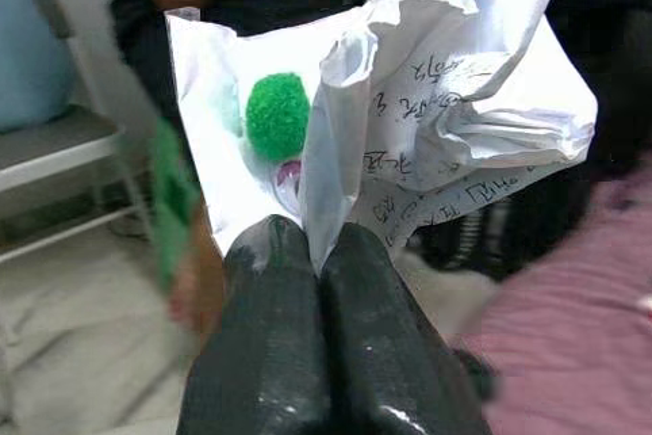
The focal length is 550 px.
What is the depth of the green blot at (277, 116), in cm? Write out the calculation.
Actual size ~ 1.9 cm
Endpoints: (277, 73), (277, 163)
Size in the image = 163 - 73 = 90 px
Distance = focal length * actual size / size in the image = 550 * 1.9 / 90 = 11.6 cm
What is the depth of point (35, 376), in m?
1.101
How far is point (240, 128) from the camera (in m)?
0.122
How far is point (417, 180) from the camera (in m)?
0.113
